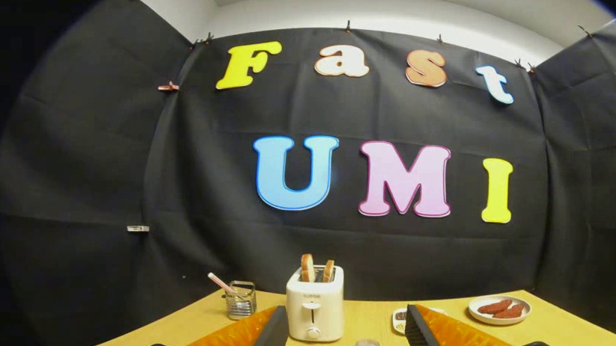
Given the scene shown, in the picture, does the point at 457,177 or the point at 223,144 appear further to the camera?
the point at 223,144

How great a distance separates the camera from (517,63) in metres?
0.95

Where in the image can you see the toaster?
(316,302)

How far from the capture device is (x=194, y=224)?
34.64 inches

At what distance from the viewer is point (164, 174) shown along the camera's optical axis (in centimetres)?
94.0

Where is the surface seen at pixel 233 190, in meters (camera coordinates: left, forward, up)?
(0.279, 0.890, -0.069)

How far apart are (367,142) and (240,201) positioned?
0.53 meters

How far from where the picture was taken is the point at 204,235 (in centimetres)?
86.8

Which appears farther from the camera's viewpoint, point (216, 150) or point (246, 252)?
point (216, 150)

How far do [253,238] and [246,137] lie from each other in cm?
43.9

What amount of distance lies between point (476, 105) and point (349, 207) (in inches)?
31.26

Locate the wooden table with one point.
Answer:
[578, 341]

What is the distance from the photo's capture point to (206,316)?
1.710 feet

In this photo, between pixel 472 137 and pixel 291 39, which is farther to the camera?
pixel 291 39

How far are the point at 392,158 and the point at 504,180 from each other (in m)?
0.53

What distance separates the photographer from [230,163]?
3.014 ft

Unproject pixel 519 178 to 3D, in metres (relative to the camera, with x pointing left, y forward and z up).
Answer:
(-0.934, 0.800, 0.012)

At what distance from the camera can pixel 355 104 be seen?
3.028 ft

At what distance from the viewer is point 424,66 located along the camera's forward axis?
0.95 metres
